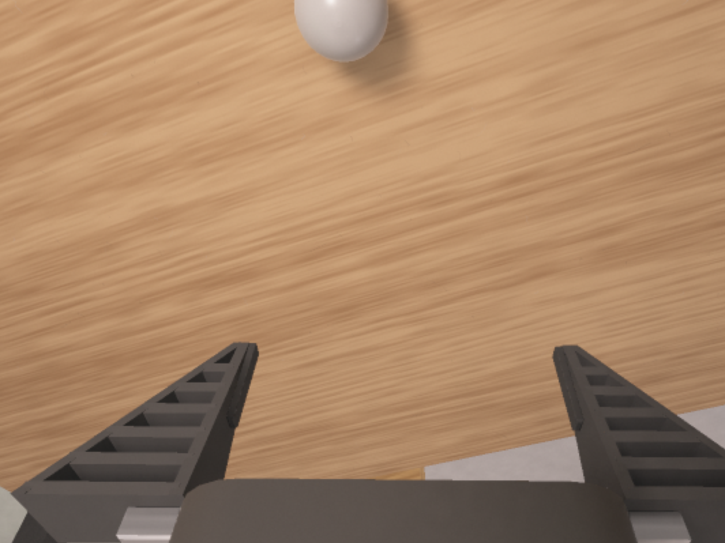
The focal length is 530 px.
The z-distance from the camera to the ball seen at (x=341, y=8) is 30 cm.
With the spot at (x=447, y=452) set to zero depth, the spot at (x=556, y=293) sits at -19 cm.
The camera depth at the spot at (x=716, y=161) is 41 cm.
